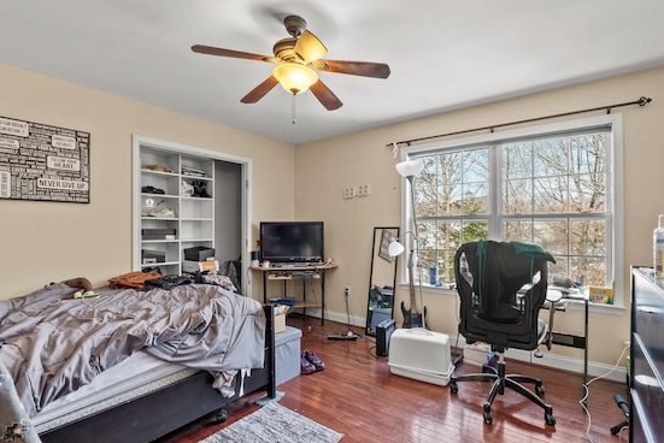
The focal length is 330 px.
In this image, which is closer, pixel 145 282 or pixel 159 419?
pixel 159 419

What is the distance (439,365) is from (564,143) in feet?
7.42

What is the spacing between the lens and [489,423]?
6.81ft

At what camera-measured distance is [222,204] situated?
513cm

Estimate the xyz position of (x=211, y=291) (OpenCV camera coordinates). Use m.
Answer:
(-0.87, 0.51, 2.48)

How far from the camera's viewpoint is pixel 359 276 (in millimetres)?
4235

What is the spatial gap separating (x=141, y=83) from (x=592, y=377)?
4539 mm

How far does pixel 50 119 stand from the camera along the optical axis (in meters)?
2.87

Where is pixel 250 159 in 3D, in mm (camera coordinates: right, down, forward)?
(-1046, -806, 4378)

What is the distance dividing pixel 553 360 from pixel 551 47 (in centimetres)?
256

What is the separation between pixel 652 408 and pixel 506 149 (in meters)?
2.56

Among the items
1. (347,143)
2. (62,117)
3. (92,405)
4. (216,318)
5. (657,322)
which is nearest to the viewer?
(657,322)

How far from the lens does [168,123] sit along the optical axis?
3607 mm

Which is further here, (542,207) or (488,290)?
(542,207)

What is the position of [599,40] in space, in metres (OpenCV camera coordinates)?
(1.77, -1.20, 2.09)

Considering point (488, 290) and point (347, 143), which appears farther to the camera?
point (347, 143)

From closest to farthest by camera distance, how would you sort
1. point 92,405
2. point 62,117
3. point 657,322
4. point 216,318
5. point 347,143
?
point 657,322 → point 92,405 → point 216,318 → point 62,117 → point 347,143

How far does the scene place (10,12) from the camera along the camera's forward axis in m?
2.03

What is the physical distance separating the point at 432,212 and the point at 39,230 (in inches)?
142

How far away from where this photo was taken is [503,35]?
2.07m

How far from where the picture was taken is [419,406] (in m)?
2.33

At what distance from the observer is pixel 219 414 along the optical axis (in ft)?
7.27

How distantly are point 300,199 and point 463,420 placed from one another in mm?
3501
